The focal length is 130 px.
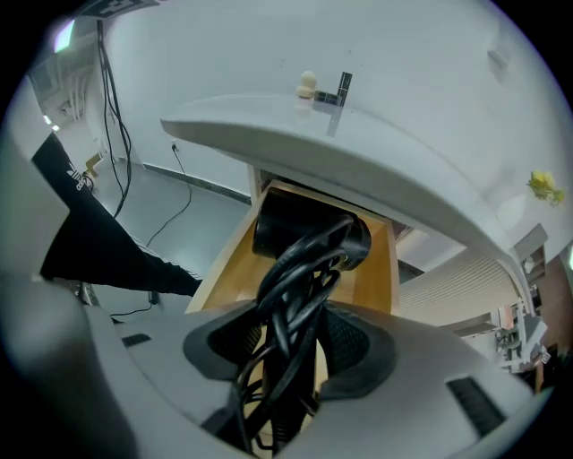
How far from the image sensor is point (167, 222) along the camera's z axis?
933 millimetres

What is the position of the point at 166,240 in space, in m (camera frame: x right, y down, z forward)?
(-0.972, 0.072, 0.865)

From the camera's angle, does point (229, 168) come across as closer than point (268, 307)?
No

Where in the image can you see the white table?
(359, 151)

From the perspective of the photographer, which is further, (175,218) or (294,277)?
(175,218)

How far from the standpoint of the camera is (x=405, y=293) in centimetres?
72.7

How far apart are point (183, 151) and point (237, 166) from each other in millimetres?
584

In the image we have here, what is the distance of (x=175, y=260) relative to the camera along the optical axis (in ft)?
2.66

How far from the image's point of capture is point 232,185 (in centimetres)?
104.1

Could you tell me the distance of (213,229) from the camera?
96.4cm

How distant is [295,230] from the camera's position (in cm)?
12.0

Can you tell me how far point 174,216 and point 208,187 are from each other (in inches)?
15.77

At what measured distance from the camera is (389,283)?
15.2cm

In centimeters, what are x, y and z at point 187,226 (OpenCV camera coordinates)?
(-81.6, -4.3, 94.4)

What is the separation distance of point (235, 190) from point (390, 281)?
117.3 cm

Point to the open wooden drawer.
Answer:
(374,270)

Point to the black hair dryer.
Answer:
(286, 218)

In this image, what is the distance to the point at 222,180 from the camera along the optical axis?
1.03m

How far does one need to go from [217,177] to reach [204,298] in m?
1.18

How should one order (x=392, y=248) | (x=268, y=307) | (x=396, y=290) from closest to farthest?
(x=268, y=307), (x=396, y=290), (x=392, y=248)
